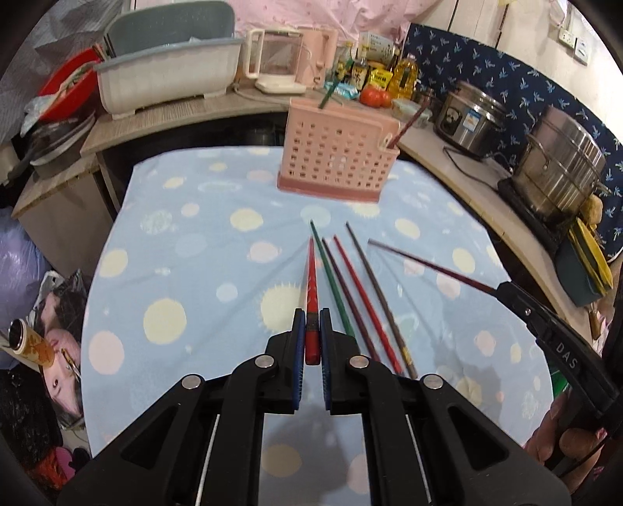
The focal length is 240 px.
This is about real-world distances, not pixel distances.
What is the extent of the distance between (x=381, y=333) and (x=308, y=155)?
0.889 feet

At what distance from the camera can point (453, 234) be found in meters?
0.41

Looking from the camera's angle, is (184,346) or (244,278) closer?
(184,346)

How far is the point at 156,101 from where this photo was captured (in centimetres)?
42.9

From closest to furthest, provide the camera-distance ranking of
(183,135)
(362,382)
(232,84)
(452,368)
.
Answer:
1. (362,382)
2. (452,368)
3. (183,135)
4. (232,84)

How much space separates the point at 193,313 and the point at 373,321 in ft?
0.66

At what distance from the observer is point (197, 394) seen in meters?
0.05

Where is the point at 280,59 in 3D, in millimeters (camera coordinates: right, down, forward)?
(-124, -752, 705)

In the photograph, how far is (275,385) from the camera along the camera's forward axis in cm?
6.5

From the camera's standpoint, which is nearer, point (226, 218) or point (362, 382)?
point (362, 382)

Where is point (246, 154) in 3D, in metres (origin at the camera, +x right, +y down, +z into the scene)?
(-0.134, -0.201, 0.450)

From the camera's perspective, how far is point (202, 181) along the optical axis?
37.0 cm

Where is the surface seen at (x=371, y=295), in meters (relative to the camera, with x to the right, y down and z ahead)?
(0.074, 0.053, 0.287)

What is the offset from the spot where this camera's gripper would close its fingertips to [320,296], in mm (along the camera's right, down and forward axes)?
(10, 15, 144)

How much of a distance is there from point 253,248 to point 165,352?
0.546 feet

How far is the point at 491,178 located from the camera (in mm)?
638

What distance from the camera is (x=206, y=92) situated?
0.50 meters

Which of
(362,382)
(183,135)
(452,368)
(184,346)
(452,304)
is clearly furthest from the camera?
(183,135)

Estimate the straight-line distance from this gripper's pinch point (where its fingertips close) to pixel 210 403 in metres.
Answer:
0.08

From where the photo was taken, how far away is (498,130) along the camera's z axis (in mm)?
584

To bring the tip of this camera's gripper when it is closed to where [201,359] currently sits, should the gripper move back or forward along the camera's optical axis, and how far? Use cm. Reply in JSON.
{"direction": "forward", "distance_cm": 6.8}

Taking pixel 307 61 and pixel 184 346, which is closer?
pixel 184 346

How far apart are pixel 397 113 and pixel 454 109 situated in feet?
0.73

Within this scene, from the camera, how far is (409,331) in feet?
0.86

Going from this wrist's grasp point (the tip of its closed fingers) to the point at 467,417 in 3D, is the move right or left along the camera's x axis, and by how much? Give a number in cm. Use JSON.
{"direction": "right", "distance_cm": 4.0}

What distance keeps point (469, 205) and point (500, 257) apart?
0.16m

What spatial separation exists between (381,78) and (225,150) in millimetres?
834
